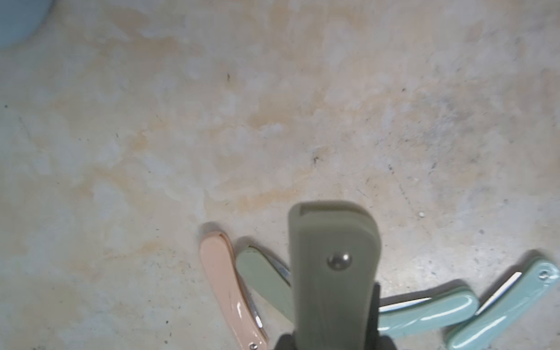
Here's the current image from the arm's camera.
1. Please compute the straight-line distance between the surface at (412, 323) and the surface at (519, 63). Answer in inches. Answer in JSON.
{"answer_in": 7.1}
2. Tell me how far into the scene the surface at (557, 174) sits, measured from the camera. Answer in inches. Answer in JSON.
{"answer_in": 7.1}
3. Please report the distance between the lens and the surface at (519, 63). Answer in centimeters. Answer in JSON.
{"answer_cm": 17.3}
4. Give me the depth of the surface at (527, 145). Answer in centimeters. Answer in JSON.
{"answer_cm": 18.2}
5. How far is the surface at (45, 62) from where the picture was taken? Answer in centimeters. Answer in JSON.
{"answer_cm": 22.5}
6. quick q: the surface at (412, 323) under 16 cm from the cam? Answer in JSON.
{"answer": false}
